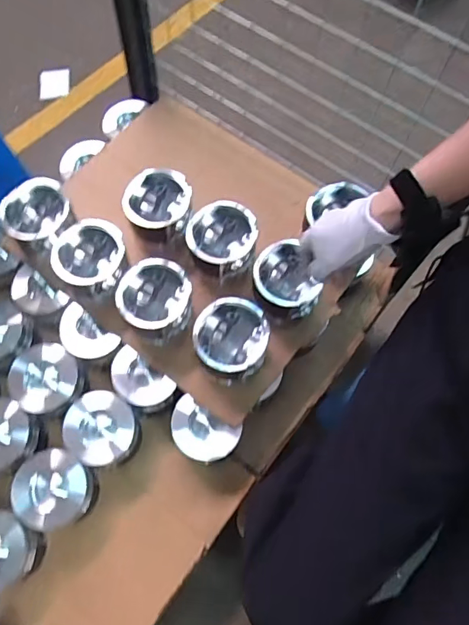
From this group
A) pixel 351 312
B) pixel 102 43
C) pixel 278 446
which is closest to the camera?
pixel 278 446

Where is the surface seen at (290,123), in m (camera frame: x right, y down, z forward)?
(0.095, -0.330, 0.843)

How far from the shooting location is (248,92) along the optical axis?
2.804 ft

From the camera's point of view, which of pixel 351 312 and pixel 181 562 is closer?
pixel 181 562

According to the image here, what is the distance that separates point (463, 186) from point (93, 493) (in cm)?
68.9

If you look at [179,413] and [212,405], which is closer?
[212,405]

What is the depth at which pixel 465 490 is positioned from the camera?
0.456 meters

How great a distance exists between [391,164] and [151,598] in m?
0.795

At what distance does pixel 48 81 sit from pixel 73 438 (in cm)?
112.1

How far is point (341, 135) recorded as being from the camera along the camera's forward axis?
782 mm

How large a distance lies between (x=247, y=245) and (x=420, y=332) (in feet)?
1.112

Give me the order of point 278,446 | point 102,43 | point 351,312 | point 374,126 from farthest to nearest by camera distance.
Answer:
point 102,43 → point 351,312 → point 278,446 → point 374,126

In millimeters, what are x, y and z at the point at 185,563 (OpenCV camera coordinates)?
(-83, 413, 745)

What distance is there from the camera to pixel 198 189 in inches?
35.77

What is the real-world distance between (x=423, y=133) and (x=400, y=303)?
0.318 m

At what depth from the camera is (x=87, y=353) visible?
783 millimetres

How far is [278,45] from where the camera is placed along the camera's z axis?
73.6 centimetres

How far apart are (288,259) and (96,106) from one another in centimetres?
86.9

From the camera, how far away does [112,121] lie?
966 millimetres

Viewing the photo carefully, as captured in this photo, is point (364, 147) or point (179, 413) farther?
point (179, 413)

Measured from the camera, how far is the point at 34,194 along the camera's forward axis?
2.586ft

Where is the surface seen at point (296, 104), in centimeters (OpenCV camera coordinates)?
(10.1, -34.5, 80.0)

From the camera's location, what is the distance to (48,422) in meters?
0.793
